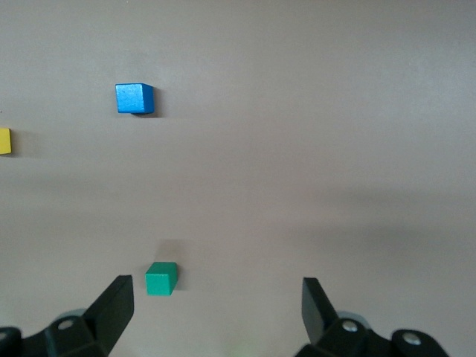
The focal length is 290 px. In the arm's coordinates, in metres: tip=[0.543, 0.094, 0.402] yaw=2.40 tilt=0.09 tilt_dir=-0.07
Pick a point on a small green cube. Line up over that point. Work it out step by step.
Small green cube: at (161, 275)
Spot straight below the gripper: (247, 173)
Offset right in the image ~ -0.169 m
Offset up in the image ~ -0.193 m
Image right, in the arm's axes = (cos(yaw), sin(yaw)) = (cos(2.40), sin(2.40)) = (-0.737, 0.675)
Image up, in the arm's axes = (-sin(yaw), cos(yaw)) = (-0.675, -0.737)
Move = offset right * image right + offset up * image up = -0.169 * (-0.737, 0.675) + (-0.193) * (-0.675, -0.737) = (0.255, 0.028) m
Target = tip + move = (0.543, 0.094) + (0.255, 0.028) = (0.798, 0.122) m
Distance to move = sqrt(0.255**2 + 0.028**2) = 0.257 m
Lined up to begin with (within 0.02 m)? 0.257 >= 0.02, so no
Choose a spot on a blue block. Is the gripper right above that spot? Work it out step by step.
Blue block: at (134, 97)
Spot straight below the gripper: (247, 173)
Offset right in the image ~ -0.193 m
Offset up in the image ~ 0.146 m
Image right, in the arm's axes = (cos(yaw), sin(yaw)) = (cos(2.40), sin(2.40)) = (-0.737, 0.675)
Image up, in the arm's axes = (-sin(yaw), cos(yaw)) = (-0.675, -0.737)
Move = offset right * image right + offset up * image up = -0.193 * (-0.737, 0.675) + 0.146 * (-0.675, -0.737) = (0.044, -0.238) m
Target = tip + move = (0.543, 0.094) + (0.044, -0.238) = (0.587, -0.144) m
Distance to move = sqrt(0.044**2 + (-0.238)**2) = 0.242 m
Lined up (within 0.02 m)? 0.242 >= 0.02, so no
